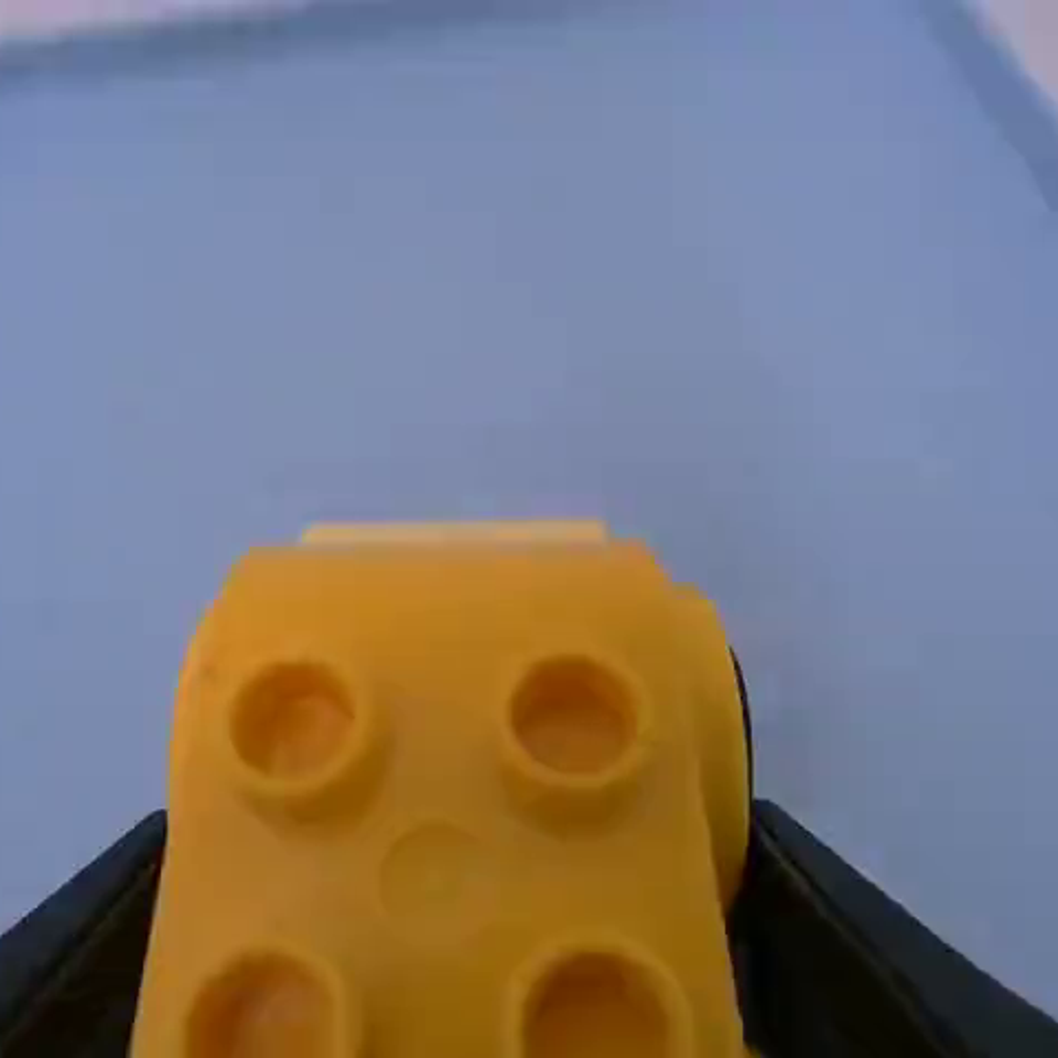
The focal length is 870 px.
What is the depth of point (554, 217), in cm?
19.1
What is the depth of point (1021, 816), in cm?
14.6
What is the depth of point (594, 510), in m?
0.16
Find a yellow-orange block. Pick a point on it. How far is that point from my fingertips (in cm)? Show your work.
Where the fingertips would meet: pixel (469, 856), depth: about 9.5 cm
Yellow-orange block: pixel (441, 772), depth: about 6.5 cm
Ahead = object depth - fingertip depth = 6.5 - 9.5 = -3.0 cm
Right of the fingertips: about -0.2 cm
Down from the fingertips: about -1.7 cm
Total distance = sqrt(ahead^2 + right^2 + down^2) = sqrt((-3.0)^2 + (-0.2)^2 + (-1.7)^2) = 3.5 cm
